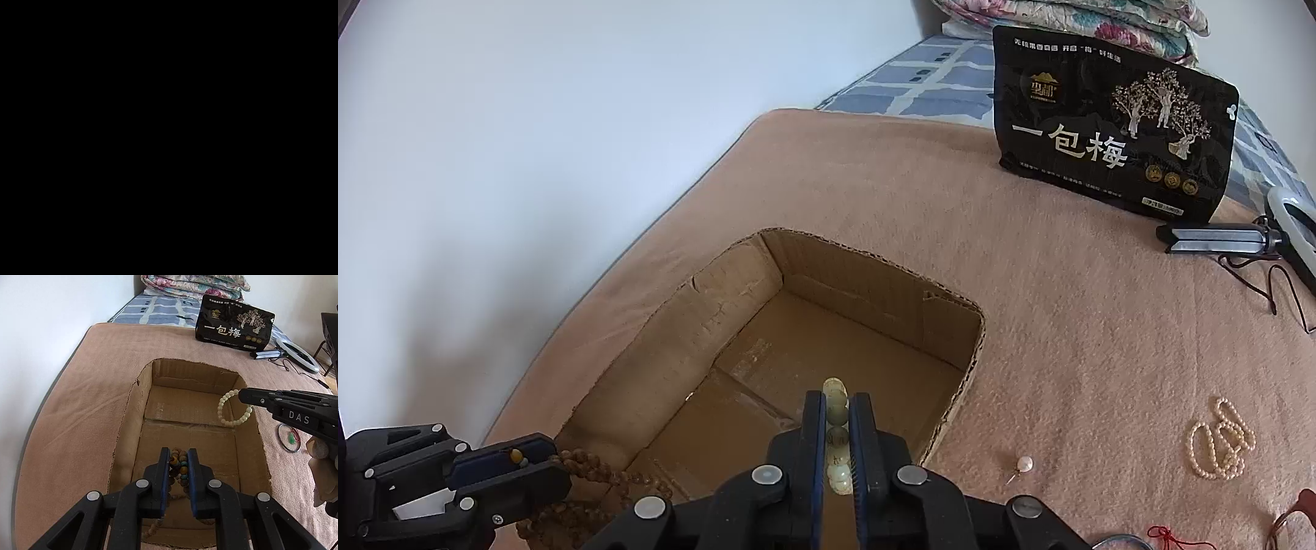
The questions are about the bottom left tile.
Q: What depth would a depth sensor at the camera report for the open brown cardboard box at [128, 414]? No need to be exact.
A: About 0.20 m.
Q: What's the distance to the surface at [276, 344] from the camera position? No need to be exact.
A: About 0.54 m.
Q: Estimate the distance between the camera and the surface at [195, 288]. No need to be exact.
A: About 0.81 m.
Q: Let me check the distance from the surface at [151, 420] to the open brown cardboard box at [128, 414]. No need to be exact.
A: About 0.06 m.
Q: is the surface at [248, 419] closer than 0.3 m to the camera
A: Yes.
